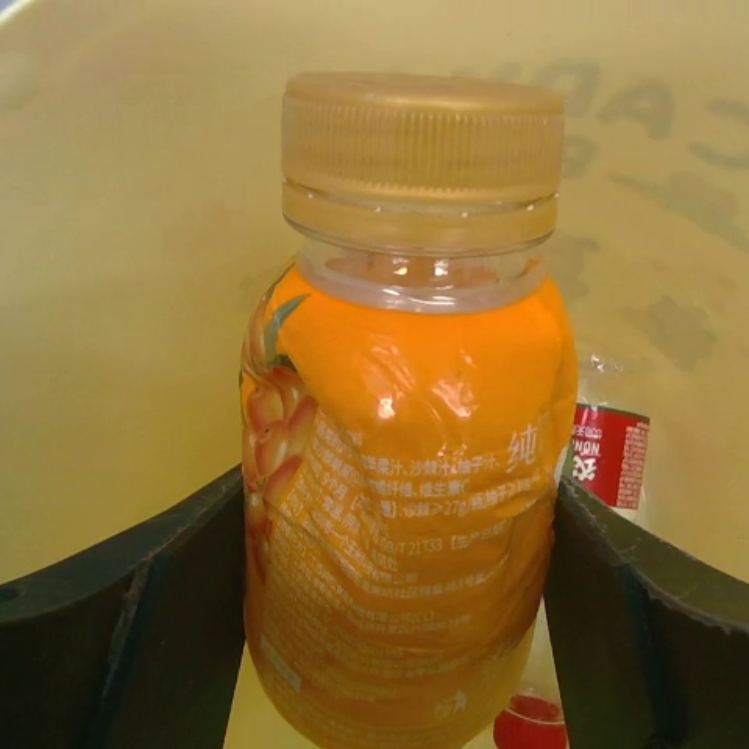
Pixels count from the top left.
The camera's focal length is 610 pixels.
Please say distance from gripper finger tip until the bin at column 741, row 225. 113 millimeters.
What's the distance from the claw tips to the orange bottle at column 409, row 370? 70 millimeters.
